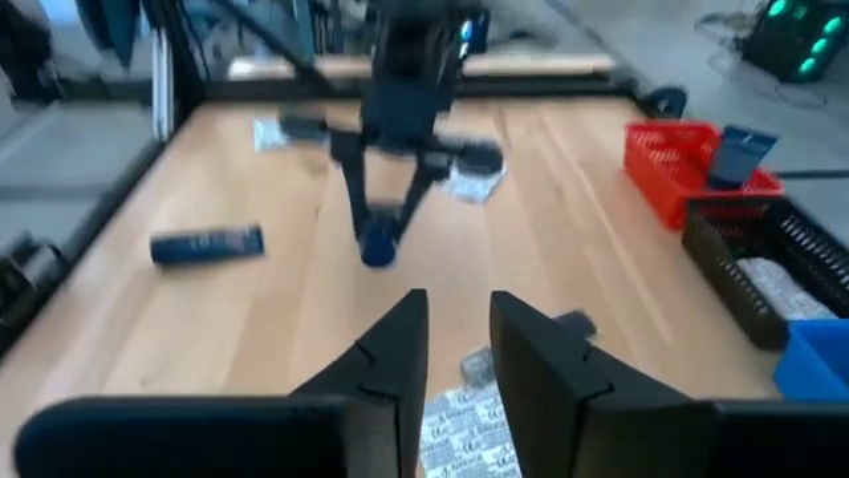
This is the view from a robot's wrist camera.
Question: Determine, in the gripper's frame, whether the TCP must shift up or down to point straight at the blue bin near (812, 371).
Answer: Down.

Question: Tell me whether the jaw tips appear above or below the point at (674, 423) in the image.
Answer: Above.

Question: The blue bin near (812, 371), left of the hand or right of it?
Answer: Right.

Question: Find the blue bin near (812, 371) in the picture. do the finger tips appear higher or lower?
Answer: Higher.

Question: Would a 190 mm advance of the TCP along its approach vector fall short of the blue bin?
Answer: No.

